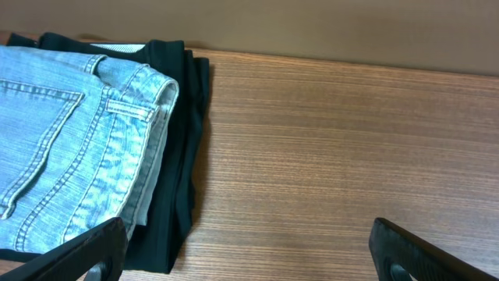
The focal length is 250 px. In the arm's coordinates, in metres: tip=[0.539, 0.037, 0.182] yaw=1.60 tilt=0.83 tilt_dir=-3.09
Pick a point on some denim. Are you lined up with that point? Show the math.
Denim: at (87, 104)
Where the gripper would land if it went straight down: (254, 236)
Offset right in the image ~ -0.171 m
Offset up in the image ~ 0.126 m
Image right, in the arm's axes = (cos(yaw), sin(yaw)) = (cos(1.60), sin(1.60)) = (-0.029, 1.000)
Image up, in the arm's axes = (-sin(yaw), cos(yaw)) = (-1.000, -0.029)
Move = offset right * image right + offset up * image up = -0.171 * (-0.029, 1.000) + 0.126 * (-1.000, -0.029) = (-0.121, -0.175) m
Target = tip + move = (0.539, 0.037) + (-0.121, -0.175) = (0.418, -0.138) m
Length of the move = sqrt((-0.121)**2 + (-0.175)**2) = 0.213 m
Lined up (within 0.02 m)? 0.213 >= 0.02, so no
